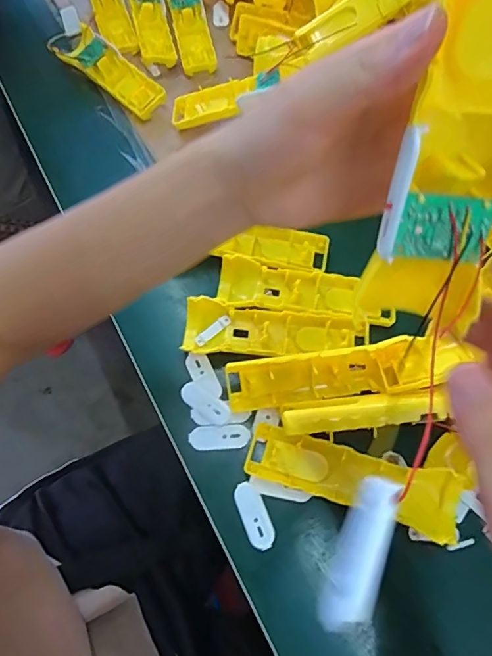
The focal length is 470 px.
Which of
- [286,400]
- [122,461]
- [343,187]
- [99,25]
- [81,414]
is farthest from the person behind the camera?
[81,414]

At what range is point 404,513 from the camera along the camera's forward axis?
1.154ft

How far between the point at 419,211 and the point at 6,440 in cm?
122.0

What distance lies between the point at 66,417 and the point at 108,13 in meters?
0.894

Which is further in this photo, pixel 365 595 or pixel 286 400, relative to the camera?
pixel 286 400

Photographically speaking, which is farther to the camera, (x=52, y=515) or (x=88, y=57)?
(x=88, y=57)

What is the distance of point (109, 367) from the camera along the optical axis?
1.212 m

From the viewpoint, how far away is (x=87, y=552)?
0.428m

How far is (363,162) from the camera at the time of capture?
210mm

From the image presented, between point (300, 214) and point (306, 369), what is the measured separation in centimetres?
18.8

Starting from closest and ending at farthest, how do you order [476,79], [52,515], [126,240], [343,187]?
[476,79]
[343,187]
[126,240]
[52,515]

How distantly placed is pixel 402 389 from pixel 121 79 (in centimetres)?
47.7

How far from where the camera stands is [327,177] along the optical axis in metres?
0.214

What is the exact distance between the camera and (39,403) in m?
1.195

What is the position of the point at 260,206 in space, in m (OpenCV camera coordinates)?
(0.007, -0.058, 0.226)

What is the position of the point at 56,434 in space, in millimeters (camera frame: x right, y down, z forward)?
(-469, 262, 1168)

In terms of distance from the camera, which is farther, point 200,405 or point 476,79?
point 200,405

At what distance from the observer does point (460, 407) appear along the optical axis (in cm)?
17.3

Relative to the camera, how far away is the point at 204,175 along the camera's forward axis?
227 mm

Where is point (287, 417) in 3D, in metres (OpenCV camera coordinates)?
(0.033, 0.070, 0.369)

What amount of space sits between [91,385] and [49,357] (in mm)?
130

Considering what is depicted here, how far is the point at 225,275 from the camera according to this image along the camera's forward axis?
0.452 meters

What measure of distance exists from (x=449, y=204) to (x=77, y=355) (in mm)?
1173
